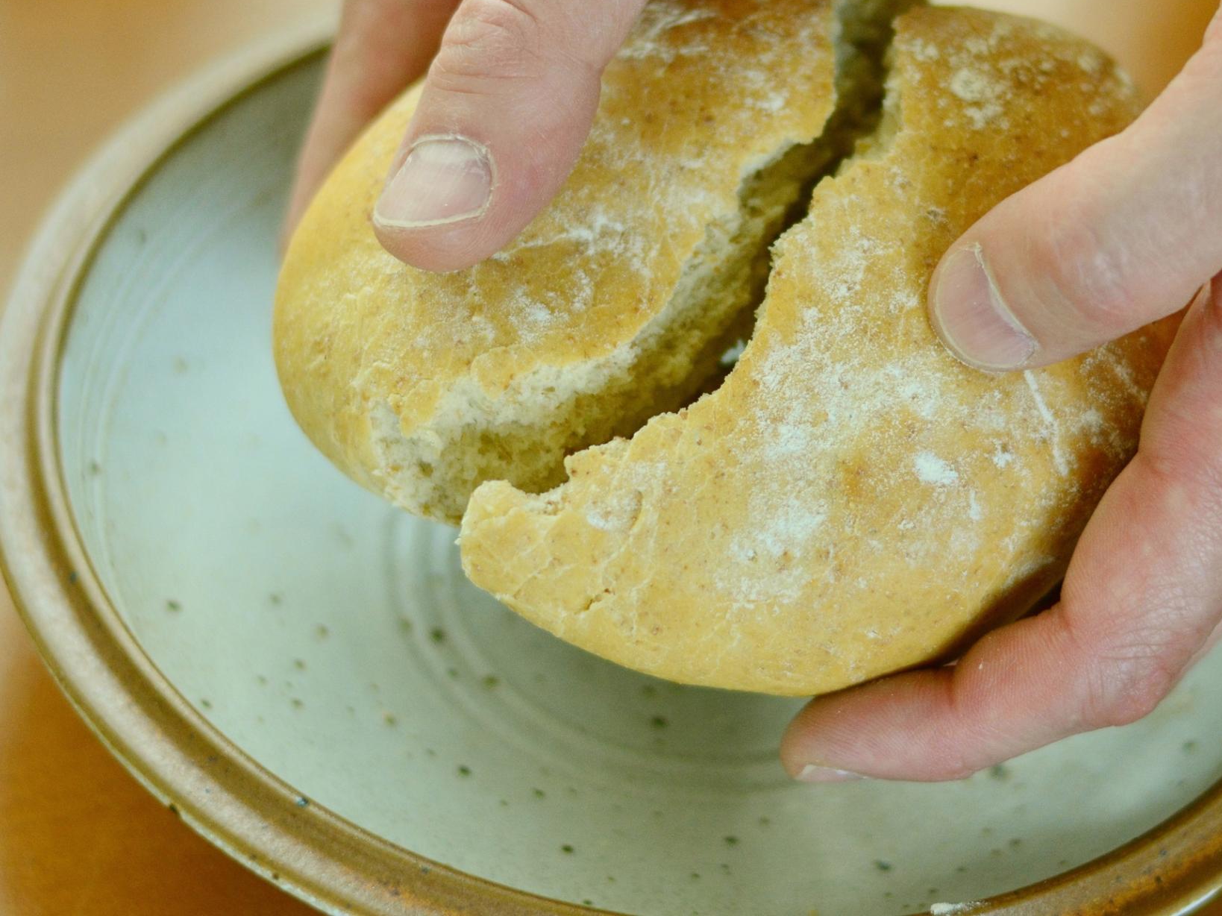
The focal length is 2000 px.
Question: What is the true 3D distance from the broken bread roll seen at <779, 271> to the point at <1091, 694> in mm?
Answer: 67 mm

Question: From where this photo was taken, how far away is the point at <732, 312> in mm?
Answer: 261 mm

Question: Would you say the point at <1060, 497> sits under 100 mm away from the camera? Reply YES or NO.
Answer: NO

Question: Given 100 mm, is the broken bread roll seen at <779, 271> nearer the camera than that? Reply YES or NO.
Answer: NO

Question: Using depth, how far is the point at <1060, 497> from the point at <873, 649> in mm?
Answer: 31 mm

Question: depth of the point at <873, 649>
Answer in mm.
Answer: 253 mm

